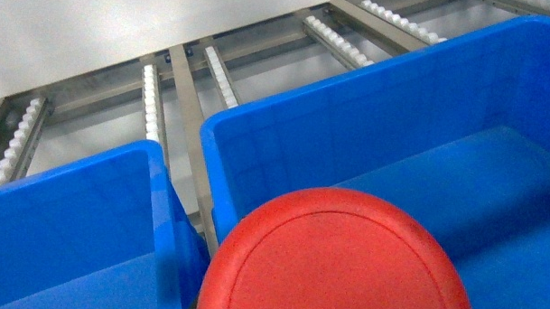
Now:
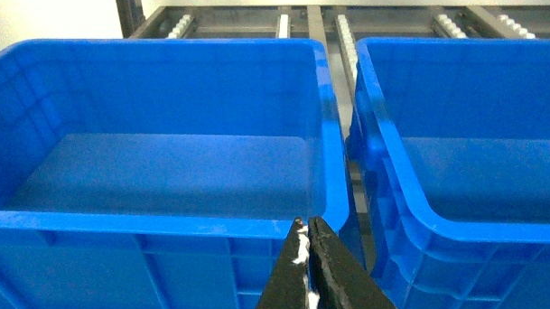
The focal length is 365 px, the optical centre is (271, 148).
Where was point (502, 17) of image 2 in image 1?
[365, 3]
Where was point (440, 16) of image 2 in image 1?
[308, 19]
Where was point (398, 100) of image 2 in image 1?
[279, 165]
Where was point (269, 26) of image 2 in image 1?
[136, 81]
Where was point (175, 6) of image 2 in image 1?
[17, 94]
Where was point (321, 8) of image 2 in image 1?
[186, 47]
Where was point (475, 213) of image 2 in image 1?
hidden
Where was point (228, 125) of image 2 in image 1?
[92, 259]
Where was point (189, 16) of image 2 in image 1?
[38, 100]
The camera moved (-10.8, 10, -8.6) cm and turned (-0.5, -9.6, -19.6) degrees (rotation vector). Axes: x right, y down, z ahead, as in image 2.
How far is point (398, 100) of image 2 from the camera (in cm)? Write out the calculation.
In image 1: (279, 165)
Lens distortion: small
With the camera's turn undone = (279, 165) rotated by (0.5, 9.6, 19.6) degrees = (334, 174)
Shift in y = 174 - 100 = 74 px
Pixels from centre = 174 - 148 = 26 px
Depth = (focal length * move down - pixels from centre * move ahead) / shift = (365 * 10 - 26 * (-8.6)) / 74 = (3650 - (-223.6)) / 74 = 3873.6 / 74 = 52.3 cm
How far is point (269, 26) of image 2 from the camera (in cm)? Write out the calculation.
In image 1: (136, 81)
Lens distortion: small
With the camera's turn undone = (136, 81) rotated by (0.5, 9.6, 19.6) degrees = (230, 51)
Shift in x = 230 - 269 = -39 px
Pixels from centre = 230 - 271 = -41 px
Depth = (focal length * move right - pixels from centre * move ahead) / shift = (365 * (-10.8) - (-41) * (-8.6)) / (-39) = (-3942 - 352.6) / (-39) = -4294.6 / (-39) = 110.1 cm
